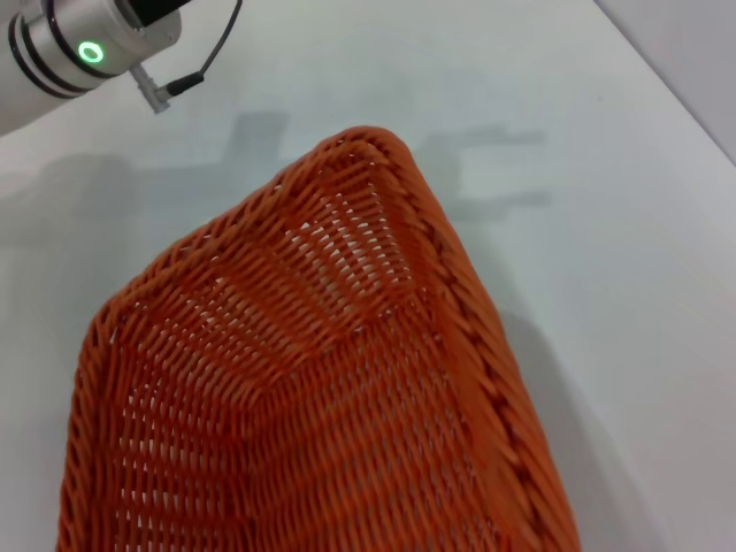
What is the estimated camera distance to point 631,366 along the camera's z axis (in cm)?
40.2

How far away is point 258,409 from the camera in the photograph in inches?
16.77

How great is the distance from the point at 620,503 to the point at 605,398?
59mm

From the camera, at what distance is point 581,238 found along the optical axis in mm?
464

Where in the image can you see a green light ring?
(89, 50)

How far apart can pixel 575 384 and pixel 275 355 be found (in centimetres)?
17.9

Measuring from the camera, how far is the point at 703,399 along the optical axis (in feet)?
1.273

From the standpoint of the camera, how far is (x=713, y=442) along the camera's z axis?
372mm

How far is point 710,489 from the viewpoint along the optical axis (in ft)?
1.165

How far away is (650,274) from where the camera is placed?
444 mm

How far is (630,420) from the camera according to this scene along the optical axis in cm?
38.2

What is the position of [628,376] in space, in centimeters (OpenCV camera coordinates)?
(14.3, 5.6, 39.8)

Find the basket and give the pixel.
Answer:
[345, 381]

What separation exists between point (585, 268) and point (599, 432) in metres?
0.114

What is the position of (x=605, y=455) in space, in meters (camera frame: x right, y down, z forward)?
(0.121, 0.094, 0.370)

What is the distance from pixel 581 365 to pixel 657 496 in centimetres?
8.1
